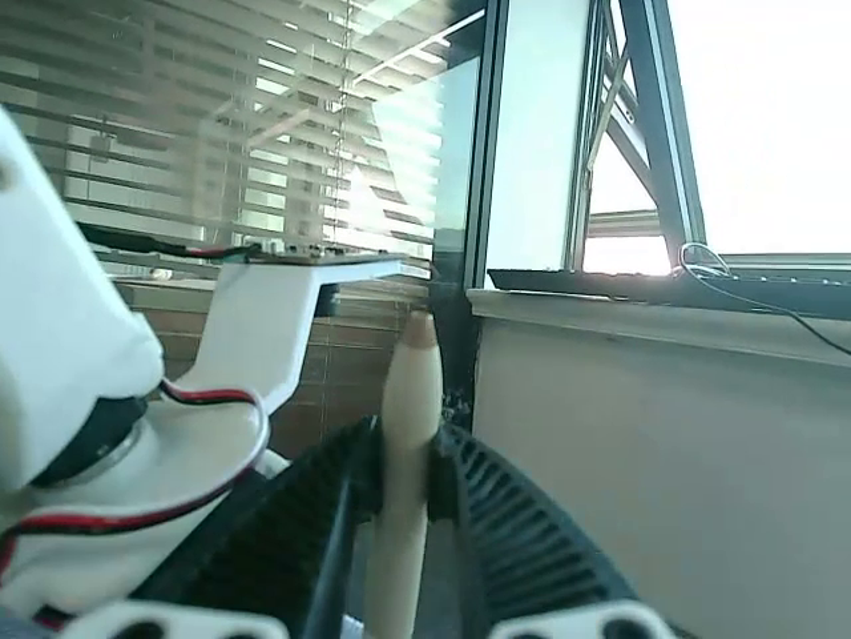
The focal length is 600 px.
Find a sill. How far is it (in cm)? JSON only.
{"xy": [665, 312], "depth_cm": 49.6}
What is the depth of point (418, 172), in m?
0.744
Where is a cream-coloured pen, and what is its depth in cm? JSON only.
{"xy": [406, 453], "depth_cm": 12.3}
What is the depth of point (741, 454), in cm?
47.6
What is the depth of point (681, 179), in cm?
88.6
